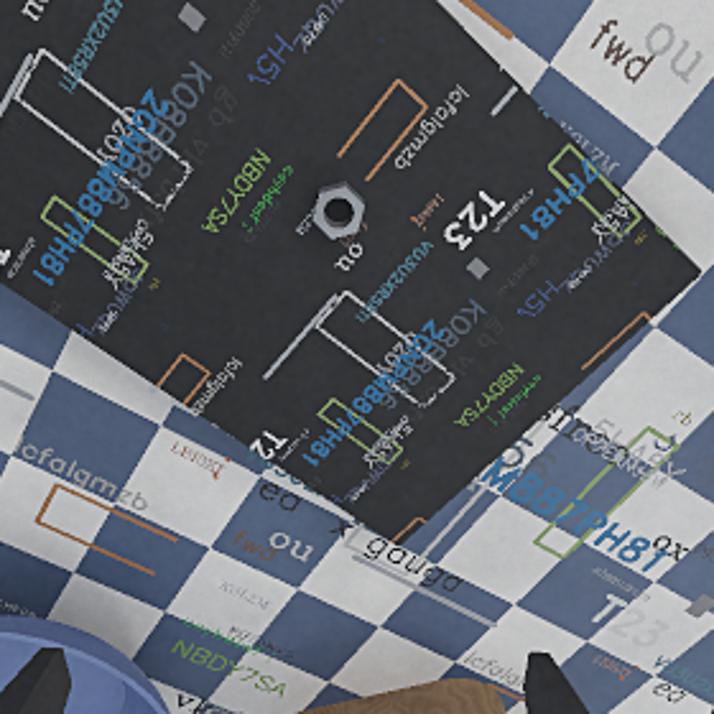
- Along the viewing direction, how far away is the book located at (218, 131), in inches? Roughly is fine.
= 8
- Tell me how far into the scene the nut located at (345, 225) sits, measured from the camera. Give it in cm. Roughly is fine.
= 21
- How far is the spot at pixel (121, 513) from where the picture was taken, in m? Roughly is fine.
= 0.27
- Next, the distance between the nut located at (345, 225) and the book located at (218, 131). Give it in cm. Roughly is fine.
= 4
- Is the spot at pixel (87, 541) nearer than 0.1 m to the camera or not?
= No.
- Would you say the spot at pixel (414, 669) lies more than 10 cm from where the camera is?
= Yes.
